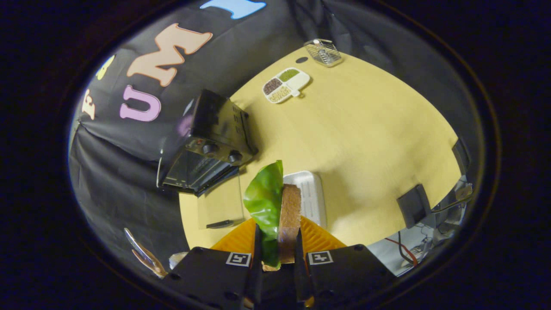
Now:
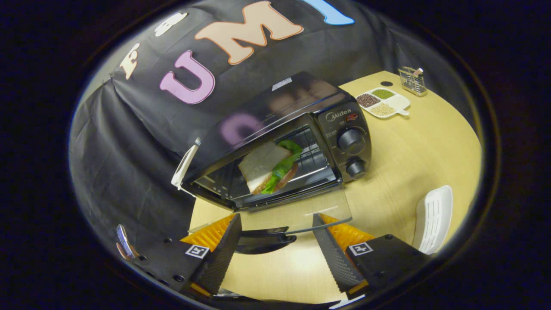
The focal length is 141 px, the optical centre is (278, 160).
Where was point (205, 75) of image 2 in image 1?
[149, 98]
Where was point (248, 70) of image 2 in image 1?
[180, 84]
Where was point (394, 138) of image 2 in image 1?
[284, 121]
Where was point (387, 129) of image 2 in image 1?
[279, 112]
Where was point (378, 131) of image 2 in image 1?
[270, 117]
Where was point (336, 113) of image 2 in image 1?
[189, 143]
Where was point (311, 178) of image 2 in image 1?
[219, 166]
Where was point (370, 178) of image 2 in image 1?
[260, 159]
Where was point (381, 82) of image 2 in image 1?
[297, 60]
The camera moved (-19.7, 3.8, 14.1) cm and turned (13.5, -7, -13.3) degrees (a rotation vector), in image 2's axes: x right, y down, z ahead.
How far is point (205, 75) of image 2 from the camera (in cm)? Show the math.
Same point in image 1: (149, 98)
Lens distortion: too large to triangulate
Depth ≈ 44.8 cm
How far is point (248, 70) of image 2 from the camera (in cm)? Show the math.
Same point in image 1: (180, 84)
Lens distortion: too large to triangulate
Depth ≈ 46.1 cm
